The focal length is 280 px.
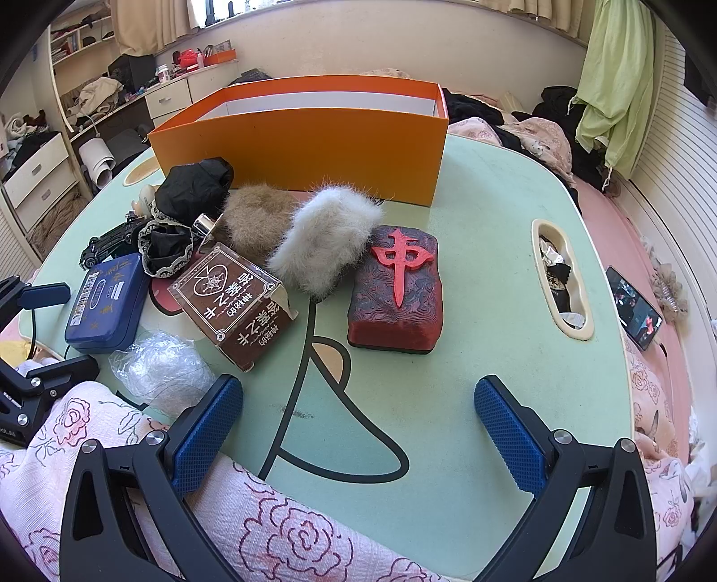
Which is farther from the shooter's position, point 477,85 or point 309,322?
point 477,85

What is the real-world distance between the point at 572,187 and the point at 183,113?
2.648 feet

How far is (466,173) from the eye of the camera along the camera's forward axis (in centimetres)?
21.4

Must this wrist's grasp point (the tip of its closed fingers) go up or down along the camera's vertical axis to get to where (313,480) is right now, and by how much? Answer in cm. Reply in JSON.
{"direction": "down", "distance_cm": 3.4}

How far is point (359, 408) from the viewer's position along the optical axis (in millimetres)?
108

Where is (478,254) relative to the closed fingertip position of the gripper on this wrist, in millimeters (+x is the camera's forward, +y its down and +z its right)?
(28, -65, 74)

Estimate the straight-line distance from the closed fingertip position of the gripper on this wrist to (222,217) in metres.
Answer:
0.112

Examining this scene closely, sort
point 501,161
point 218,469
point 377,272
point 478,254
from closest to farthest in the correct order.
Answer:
point 218,469
point 377,272
point 478,254
point 501,161

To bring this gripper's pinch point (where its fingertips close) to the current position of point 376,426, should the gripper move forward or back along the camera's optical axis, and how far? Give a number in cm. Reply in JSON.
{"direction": "back", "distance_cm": 2.6}

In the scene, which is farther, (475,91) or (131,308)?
(475,91)

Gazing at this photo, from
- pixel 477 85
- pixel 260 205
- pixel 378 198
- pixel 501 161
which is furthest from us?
pixel 477 85

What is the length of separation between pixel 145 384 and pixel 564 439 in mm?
142

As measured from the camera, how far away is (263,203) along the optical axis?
0.451 ft

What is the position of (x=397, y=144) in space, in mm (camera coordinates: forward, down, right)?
(147, -95, 25)

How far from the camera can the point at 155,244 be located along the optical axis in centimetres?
13.2

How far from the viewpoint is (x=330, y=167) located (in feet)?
0.563

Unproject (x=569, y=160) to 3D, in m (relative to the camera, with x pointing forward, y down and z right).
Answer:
(0.599, -0.447, 0.677)

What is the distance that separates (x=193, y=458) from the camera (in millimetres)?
62

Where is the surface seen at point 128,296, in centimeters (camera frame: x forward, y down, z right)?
(11.9, -0.3, -13.2)

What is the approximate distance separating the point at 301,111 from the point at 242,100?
0.173 meters

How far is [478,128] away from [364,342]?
619mm

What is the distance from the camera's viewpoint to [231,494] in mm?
68

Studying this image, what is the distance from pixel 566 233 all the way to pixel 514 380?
0.150 metres

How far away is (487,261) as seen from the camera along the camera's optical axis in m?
0.154

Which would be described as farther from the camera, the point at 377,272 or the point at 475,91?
the point at 475,91

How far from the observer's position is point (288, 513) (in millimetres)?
70

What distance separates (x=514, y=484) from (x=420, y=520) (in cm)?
4.3
